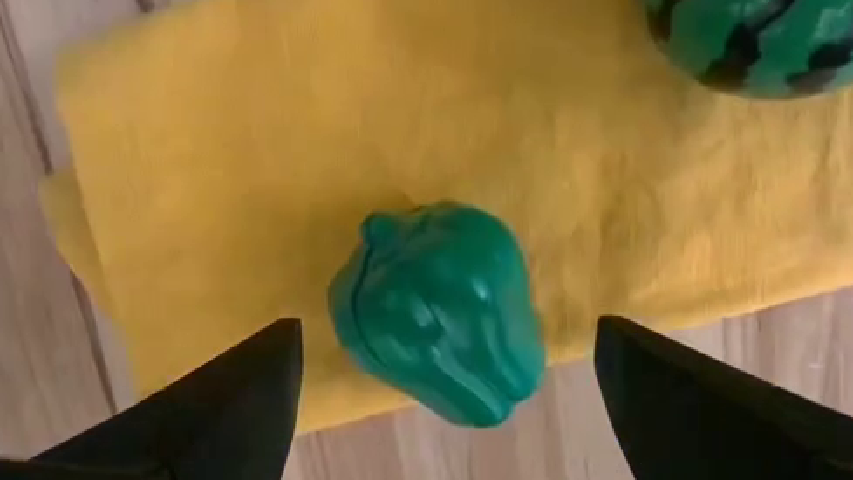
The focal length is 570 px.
1. How would the gripper need to translate, in its own coordinates, for its tips to touch the toy watermelon at [791, 2] (cm)? Number only. Use signs: + is left and down and forward.
(-5.7, -6.1, 1.0)
2. How far are the tips of the gripper jaws from the cloth at [218, 156] (cm)? Number only.
8.5
